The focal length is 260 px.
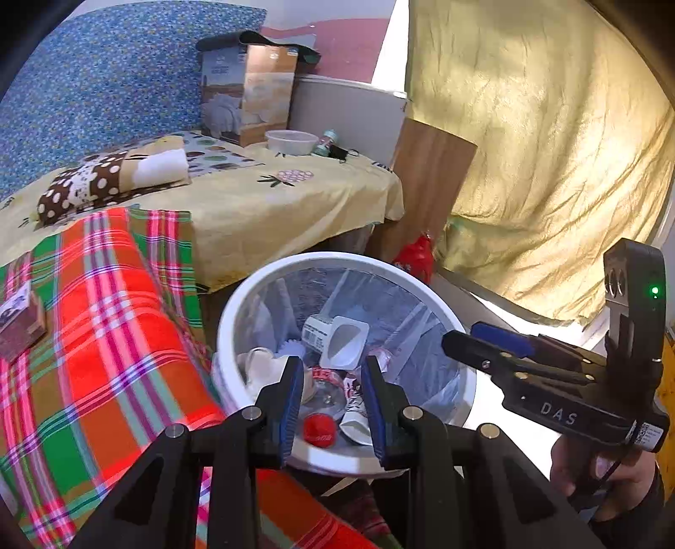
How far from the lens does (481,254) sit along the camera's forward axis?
2.938ft

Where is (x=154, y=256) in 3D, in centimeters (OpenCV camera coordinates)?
(-29.6, -6.6, 34.9)

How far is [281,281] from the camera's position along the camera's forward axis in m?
0.281

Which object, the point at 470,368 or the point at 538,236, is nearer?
the point at 470,368

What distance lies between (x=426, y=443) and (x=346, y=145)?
47.10 inches

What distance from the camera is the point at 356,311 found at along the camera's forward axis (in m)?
0.345

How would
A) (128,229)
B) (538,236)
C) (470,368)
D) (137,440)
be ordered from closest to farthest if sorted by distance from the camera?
(137,440)
(470,368)
(128,229)
(538,236)

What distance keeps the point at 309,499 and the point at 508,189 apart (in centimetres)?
103.0

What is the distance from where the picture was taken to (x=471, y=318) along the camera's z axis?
1.028 m

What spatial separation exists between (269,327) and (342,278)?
106mm

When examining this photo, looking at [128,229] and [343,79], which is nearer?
[128,229]

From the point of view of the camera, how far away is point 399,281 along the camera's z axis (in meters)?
0.310

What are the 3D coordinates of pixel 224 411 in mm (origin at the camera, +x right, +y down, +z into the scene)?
(-78, 81, 160)

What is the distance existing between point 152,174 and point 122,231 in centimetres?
34.8

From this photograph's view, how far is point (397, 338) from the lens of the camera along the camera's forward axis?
0.327 m

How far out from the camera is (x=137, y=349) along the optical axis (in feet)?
0.509

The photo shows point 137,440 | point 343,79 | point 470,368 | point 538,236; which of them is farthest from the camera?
point 343,79

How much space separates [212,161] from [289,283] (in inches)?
29.35

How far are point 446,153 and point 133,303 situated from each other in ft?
3.214

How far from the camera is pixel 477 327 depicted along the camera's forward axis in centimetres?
19.5

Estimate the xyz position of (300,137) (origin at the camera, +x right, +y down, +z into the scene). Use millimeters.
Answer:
(-154, -715, 1011)

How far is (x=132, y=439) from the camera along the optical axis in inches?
4.40
